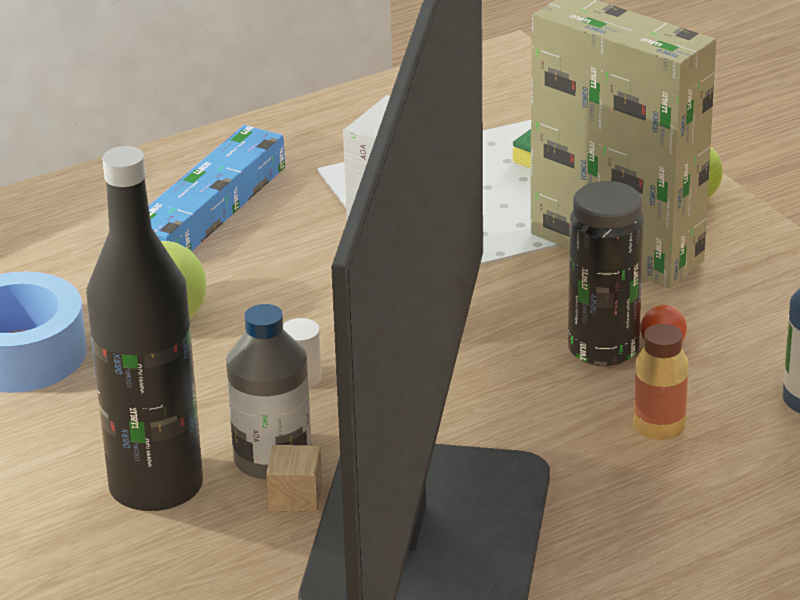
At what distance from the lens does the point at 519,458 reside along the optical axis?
6.343 ft

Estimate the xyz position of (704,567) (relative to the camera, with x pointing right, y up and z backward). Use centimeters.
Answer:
(23.1, -20.3, -183.2)

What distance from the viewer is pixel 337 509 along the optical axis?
6.183ft

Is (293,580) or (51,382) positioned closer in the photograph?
(293,580)

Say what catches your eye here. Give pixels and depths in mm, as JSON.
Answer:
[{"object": "block", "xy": [294, 478], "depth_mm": 1879}]

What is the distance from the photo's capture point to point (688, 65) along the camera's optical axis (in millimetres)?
2032

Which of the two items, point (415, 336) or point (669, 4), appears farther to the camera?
point (669, 4)

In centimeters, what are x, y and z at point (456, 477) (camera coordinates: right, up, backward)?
(4.5, -14.1, -191.5)

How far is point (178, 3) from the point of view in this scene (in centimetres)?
269.0

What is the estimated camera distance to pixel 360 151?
200.8 centimetres

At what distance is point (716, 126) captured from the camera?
12.276ft

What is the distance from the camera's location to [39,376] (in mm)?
2039

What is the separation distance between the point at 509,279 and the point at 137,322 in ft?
1.54

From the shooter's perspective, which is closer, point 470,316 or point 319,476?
point 319,476

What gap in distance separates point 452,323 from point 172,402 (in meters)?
0.23

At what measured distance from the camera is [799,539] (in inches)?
73.09

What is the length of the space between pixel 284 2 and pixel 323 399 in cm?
85.7

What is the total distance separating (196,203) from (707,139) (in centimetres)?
47.1
